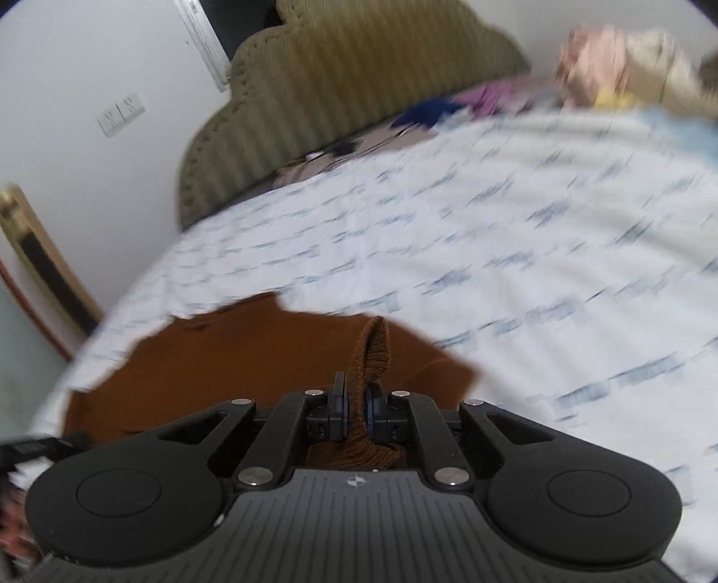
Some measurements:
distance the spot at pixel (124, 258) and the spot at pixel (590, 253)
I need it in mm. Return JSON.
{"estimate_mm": 1340}
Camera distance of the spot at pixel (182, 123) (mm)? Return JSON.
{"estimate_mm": 959}
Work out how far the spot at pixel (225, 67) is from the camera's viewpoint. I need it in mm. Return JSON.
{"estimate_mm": 954}
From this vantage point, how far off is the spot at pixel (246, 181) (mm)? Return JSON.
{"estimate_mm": 1121}
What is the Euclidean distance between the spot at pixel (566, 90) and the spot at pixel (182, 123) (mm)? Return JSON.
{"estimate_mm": 1232}
